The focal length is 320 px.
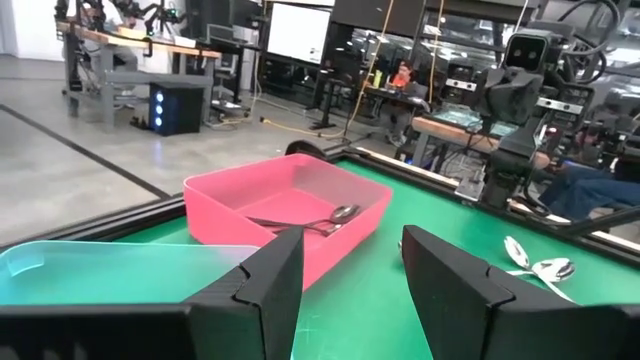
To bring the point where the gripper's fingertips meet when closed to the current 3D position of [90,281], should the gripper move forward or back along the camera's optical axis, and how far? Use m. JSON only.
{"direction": "forward", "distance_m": 0.144}

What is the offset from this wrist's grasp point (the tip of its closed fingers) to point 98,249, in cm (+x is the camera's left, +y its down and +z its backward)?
(18.3, 3.2, -13.7)

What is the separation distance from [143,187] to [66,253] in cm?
201.4

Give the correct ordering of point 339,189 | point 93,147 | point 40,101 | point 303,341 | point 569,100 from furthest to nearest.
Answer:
point 40,101 → point 93,147 → point 339,189 → point 569,100 → point 303,341

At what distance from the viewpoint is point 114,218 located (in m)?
0.358

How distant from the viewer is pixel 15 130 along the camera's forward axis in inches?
92.92

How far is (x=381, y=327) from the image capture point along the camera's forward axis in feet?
1.058

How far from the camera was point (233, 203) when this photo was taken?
45.0cm

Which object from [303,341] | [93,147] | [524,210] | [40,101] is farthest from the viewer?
[40,101]

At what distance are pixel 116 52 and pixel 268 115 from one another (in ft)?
6.463

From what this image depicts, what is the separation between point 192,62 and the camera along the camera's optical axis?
338.6cm

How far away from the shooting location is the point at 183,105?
2.999 metres

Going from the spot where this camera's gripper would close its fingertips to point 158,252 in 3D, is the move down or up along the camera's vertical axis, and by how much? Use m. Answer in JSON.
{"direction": "down", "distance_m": 0.037}

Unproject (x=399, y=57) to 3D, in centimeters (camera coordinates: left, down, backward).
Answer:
(-102.5, -169.0, -434.4)

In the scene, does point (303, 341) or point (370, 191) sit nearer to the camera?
point (303, 341)

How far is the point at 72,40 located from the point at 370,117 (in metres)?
3.376

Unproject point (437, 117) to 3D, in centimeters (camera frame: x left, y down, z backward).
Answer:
(-74.0, -42.5, -209.5)

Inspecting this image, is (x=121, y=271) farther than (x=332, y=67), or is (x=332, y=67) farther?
(x=332, y=67)

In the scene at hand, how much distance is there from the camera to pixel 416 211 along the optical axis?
61.1 centimetres

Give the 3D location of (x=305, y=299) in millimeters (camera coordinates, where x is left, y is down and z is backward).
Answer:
(19, 121, -336)

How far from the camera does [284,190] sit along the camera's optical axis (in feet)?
1.791

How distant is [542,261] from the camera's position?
489mm

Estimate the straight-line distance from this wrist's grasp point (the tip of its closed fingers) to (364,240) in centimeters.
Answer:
37.2

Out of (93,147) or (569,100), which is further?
(93,147)

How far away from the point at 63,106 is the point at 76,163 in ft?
4.522

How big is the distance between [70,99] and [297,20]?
10.501 feet

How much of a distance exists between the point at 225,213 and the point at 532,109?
39.2 cm
